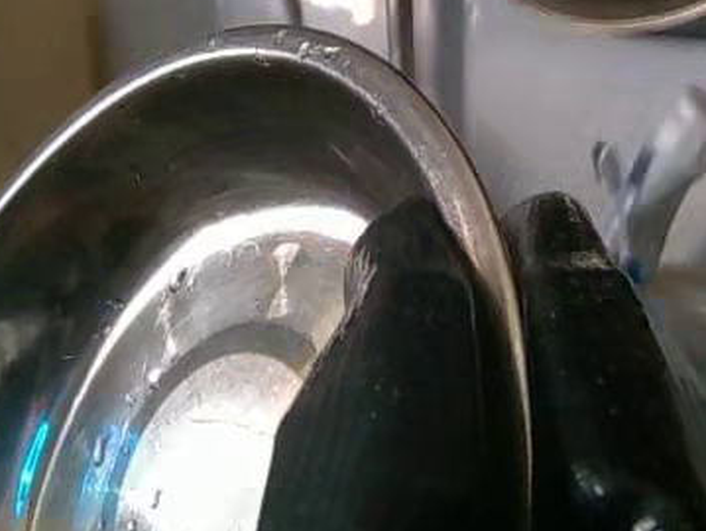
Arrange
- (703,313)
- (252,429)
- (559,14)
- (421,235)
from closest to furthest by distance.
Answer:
(421,235) < (252,429) < (703,313) < (559,14)

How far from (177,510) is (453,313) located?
0.365ft

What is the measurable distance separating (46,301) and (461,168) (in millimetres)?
128

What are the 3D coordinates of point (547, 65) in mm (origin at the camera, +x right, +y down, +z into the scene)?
(118, -121, 467)

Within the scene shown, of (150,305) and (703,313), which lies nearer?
(150,305)

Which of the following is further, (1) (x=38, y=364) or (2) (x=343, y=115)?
(1) (x=38, y=364)

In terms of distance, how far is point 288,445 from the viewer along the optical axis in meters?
0.064

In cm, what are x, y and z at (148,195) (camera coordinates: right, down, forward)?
(-4.5, -1.6, 17.8)

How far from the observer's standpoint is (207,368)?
0.560 ft

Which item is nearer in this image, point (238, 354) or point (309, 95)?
point (309, 95)

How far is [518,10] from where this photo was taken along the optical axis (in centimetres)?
46.8

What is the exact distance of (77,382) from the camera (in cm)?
19.1

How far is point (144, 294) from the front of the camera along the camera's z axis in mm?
188

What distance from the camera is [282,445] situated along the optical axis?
65 millimetres

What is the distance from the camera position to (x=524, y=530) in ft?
0.205

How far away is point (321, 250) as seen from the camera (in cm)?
15.8

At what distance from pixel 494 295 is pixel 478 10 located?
0.441 m

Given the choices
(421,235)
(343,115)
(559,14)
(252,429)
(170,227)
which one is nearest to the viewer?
(421,235)

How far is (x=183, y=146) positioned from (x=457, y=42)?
14.34 inches

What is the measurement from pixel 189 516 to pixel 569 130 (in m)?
0.374

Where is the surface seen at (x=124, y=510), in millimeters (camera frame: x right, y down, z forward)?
(-47, 50, 173)

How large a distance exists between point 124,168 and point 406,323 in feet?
0.397

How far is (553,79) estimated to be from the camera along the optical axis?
46.7cm
